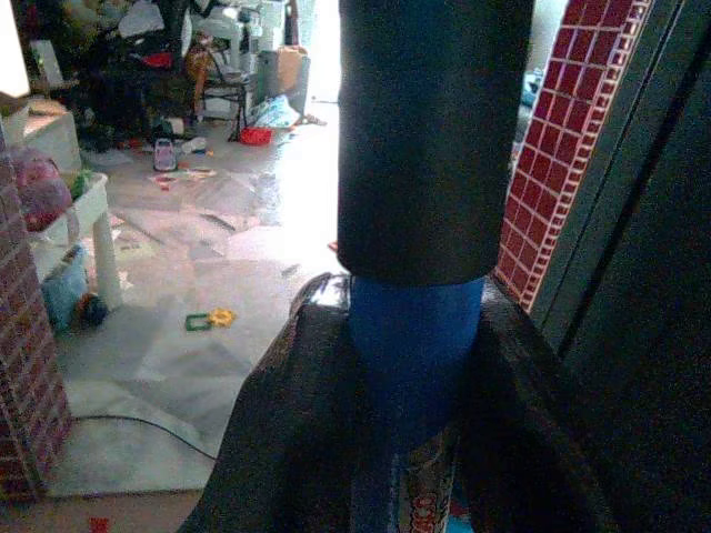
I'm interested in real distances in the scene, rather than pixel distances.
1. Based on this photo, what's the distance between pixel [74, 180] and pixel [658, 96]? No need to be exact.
1197 mm
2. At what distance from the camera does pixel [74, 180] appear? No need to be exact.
1102 mm
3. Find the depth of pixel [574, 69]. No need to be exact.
709 mm
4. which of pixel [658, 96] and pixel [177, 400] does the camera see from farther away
pixel [177, 400]
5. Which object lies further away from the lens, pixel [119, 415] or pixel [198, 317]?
pixel [198, 317]
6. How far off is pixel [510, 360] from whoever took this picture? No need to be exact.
61 mm
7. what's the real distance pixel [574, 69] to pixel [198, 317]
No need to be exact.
1138 mm
